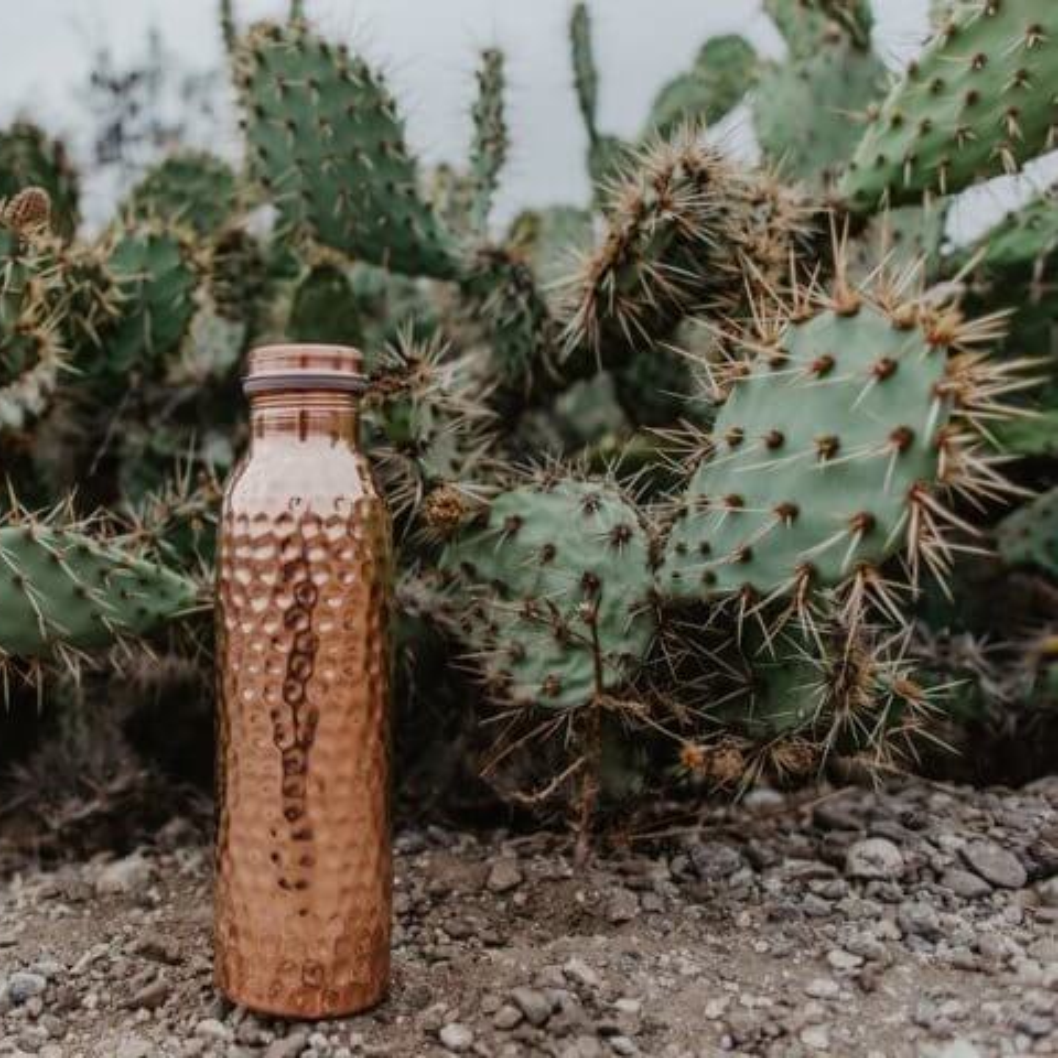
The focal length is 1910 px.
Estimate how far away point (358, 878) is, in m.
0.784
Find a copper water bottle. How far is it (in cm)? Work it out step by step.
Location: (303, 697)
Edge pixels: (303, 347), (303, 1015)
Size in the image = 1015 - 347 = 668 px
Physical size: about 27.3 cm
Depth = focal length * physical size / size in the image = 1910 * 27.3 / 668 = 78.1 cm
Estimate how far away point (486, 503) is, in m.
0.906
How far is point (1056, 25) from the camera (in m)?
0.904
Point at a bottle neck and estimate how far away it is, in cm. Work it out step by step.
Location: (305, 417)
Edge pixels: (250, 415), (358, 417)
Size in the image = sqrt((358 - 250)^2 + (417 - 415)^2) = 108 px
Physical size: about 4.4 cm
Depth = focal length * physical size / size in the image = 1910 * 4.4 / 108 = 77.8 cm
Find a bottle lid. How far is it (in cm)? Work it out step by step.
Location: (305, 369)
Edge pixels: (250, 369), (362, 369)
Size in the image = 362 - 250 = 112 px
Physical size: about 4.5 cm
Depth = focal length * physical size / size in the image = 1910 * 4.5 / 112 = 76.7 cm
